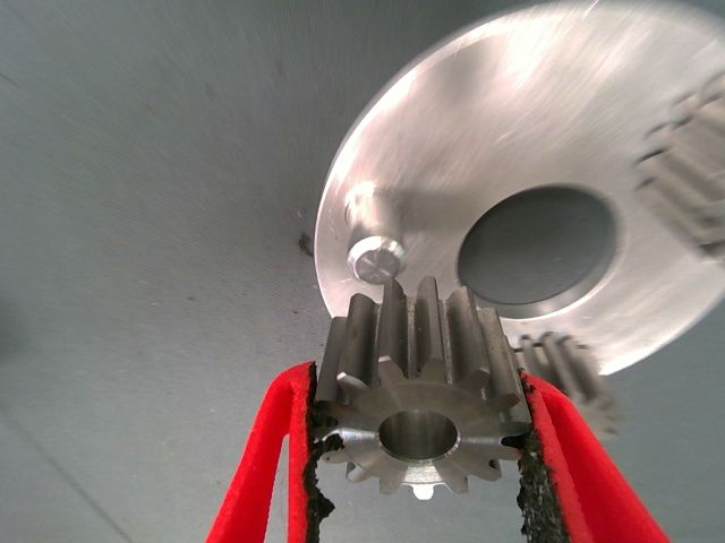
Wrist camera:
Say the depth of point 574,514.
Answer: ~0.064 m.
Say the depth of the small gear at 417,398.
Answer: ~0.079 m.
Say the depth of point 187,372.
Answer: ~0.176 m.
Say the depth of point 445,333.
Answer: ~0.086 m.
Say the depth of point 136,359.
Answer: ~0.171 m.
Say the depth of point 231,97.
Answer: ~0.113 m.
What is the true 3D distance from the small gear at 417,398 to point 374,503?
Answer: ~0.201 m.
